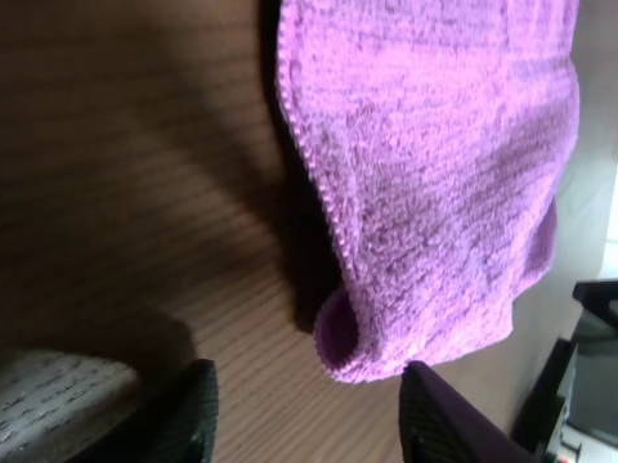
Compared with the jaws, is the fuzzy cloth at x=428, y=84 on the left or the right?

right

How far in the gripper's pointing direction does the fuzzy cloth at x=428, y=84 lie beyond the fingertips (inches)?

3.5 in

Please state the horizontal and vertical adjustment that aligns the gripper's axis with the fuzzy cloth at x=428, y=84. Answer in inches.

right: 1.8 in and up: 2.1 in

